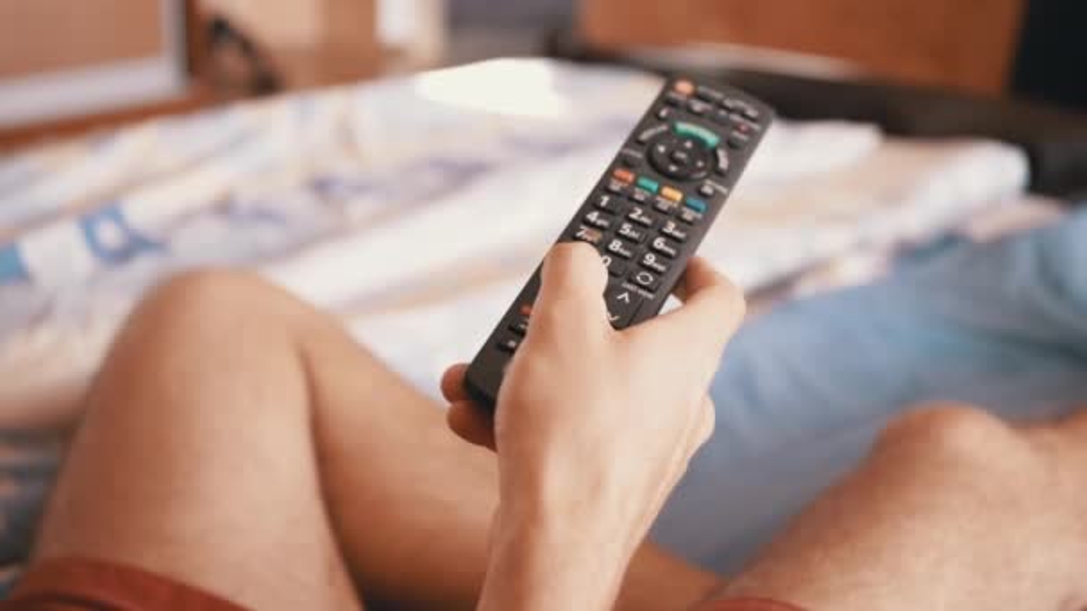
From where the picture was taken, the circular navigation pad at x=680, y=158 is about 895 mm away.
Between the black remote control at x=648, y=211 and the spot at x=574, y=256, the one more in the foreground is the spot at x=574, y=256.
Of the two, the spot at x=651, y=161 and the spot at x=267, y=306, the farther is the spot at x=267, y=306.
